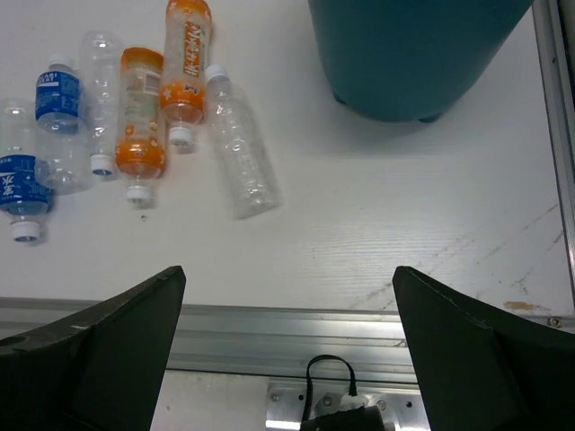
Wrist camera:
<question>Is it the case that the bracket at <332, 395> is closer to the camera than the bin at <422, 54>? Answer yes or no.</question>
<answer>No</answer>
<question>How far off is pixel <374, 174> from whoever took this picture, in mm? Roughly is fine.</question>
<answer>Around 461 millimetres</answer>
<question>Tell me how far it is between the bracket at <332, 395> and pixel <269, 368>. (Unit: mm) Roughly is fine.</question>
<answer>Around 82 millimetres</answer>
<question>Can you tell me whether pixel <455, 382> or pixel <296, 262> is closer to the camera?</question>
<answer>Pixel <455, 382></answer>
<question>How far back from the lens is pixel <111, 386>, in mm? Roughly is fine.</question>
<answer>Around 90 millimetres</answer>
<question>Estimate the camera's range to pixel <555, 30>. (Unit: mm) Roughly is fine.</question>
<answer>Around 477 millimetres</answer>
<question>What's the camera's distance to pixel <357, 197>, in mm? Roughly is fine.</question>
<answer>Around 458 millimetres</answer>
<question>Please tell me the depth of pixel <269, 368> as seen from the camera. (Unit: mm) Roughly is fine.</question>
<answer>Around 431 millimetres</answer>
